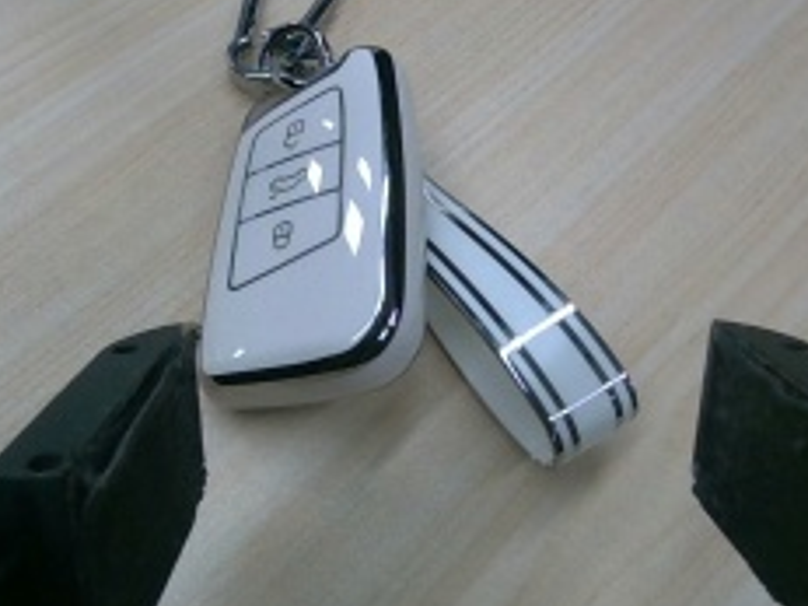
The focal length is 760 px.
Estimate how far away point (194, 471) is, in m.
0.091
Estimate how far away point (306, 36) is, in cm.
16.8
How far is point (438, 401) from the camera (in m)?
0.142
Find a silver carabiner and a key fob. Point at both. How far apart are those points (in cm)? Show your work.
Silver carabiner: pixel (292, 61), depth ≈ 16.5 cm
Key fob: pixel (313, 324), depth ≈ 12.3 cm
Difference across the image ≈ 5.7 cm
Depth difference = 16.5 - 12.3 = 4.2 cm
Straight-line distance = √(difference across the image² + depth difference²) = √(5.7² + 4.2²) = 7.1 cm
